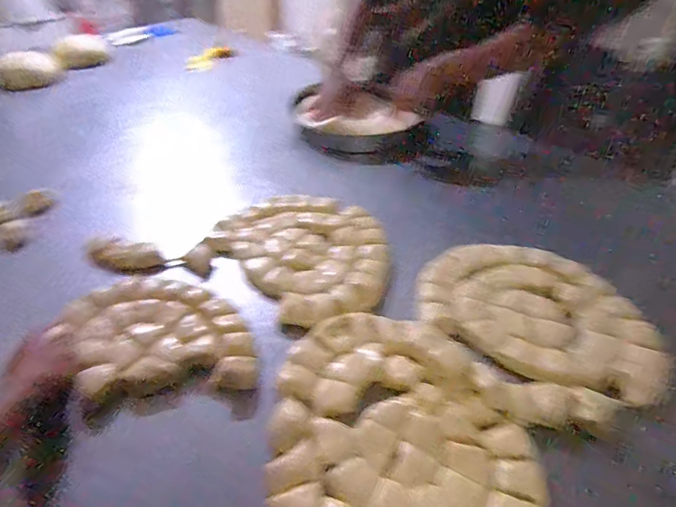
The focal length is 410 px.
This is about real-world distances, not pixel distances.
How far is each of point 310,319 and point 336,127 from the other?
74.4cm

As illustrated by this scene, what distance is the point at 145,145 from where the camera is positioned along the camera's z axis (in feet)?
4.361

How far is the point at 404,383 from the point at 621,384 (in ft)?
0.896

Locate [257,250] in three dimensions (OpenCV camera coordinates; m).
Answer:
(-0.131, -0.005, 0.651)

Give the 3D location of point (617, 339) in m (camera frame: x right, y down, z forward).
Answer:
(0.371, 0.115, 0.584)

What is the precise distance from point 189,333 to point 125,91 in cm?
116.3

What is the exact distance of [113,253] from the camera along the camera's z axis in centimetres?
65.0

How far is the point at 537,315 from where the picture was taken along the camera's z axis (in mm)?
597

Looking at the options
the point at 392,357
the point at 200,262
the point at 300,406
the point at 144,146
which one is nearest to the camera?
the point at 300,406

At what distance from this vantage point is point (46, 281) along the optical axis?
2.574 ft

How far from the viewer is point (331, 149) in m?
1.214

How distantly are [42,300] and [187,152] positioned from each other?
34.50 inches

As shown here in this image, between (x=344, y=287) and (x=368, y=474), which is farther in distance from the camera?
(x=344, y=287)

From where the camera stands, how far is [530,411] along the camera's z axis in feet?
1.564

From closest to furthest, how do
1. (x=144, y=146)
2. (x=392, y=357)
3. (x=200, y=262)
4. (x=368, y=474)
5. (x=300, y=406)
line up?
(x=368, y=474) < (x=300, y=406) < (x=392, y=357) < (x=200, y=262) < (x=144, y=146)

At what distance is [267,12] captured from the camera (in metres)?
2.346

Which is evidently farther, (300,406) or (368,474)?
(300,406)

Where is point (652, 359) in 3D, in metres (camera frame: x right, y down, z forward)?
(0.403, 0.137, 0.569)

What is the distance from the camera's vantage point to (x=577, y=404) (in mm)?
502

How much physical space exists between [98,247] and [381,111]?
2.590ft

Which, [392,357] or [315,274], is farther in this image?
[315,274]

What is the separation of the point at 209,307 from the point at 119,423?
17.7 cm

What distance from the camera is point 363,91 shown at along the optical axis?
43.67 inches
